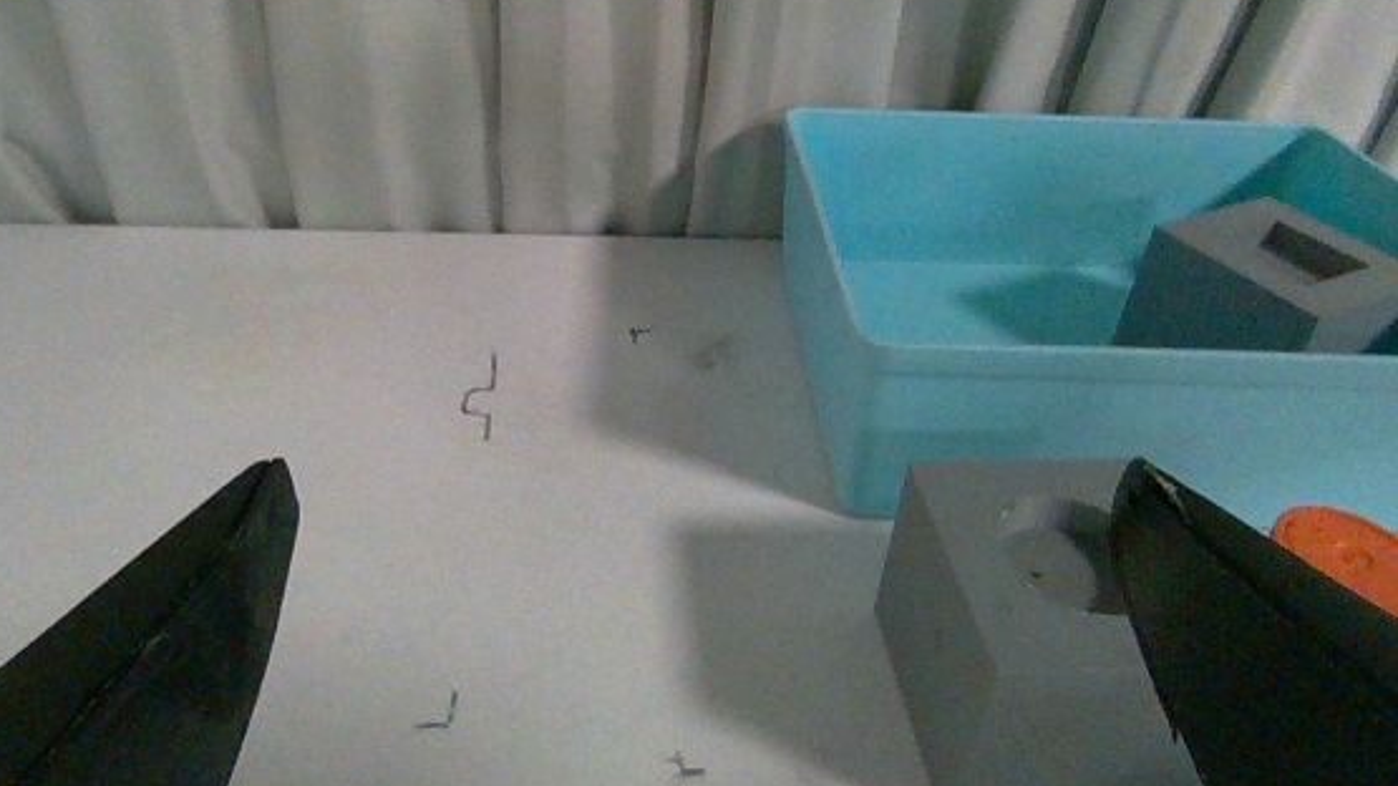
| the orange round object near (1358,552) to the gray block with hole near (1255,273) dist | 188 millimetres. |
